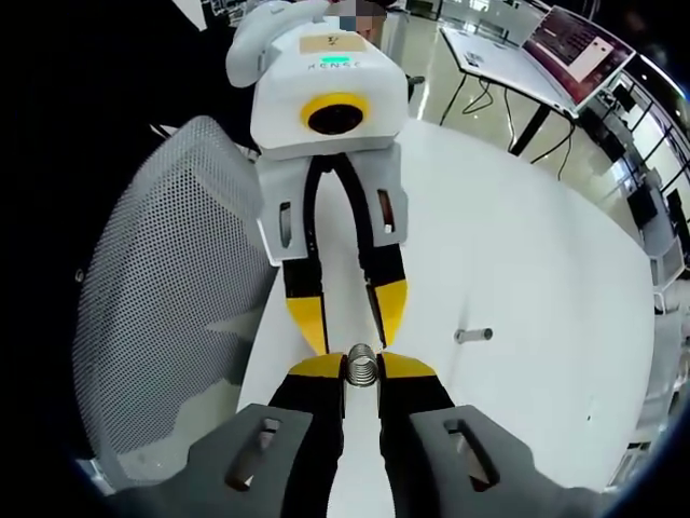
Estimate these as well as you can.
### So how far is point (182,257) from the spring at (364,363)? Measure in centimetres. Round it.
18 centimetres.

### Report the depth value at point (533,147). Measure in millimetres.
952 millimetres.

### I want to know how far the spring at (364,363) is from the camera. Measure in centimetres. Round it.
11 centimetres.

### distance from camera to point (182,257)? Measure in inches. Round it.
6 inches.

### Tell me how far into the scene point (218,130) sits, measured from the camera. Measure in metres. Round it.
0.15 metres.

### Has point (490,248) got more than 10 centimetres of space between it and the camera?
Yep.

